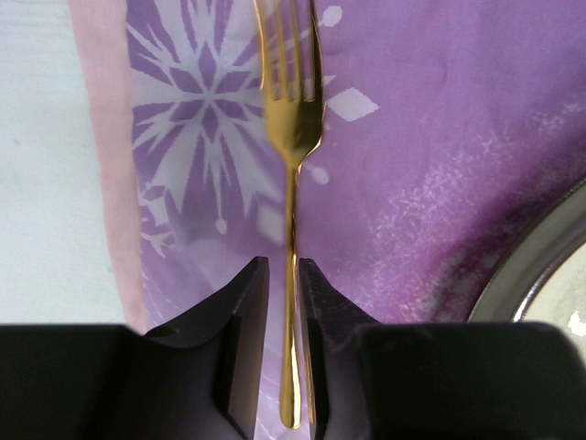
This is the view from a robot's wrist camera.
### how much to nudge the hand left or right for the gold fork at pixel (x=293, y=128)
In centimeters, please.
0.5 centimeters right

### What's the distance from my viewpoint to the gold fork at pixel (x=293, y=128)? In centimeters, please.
Approx. 13.8 centimeters

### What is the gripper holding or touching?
The gripper's fingers are around the handle of a gold fork, though it's unclear whether they are touching it.

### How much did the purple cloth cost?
Can't tell from the photo.

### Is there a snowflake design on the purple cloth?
Yes, a pale one.

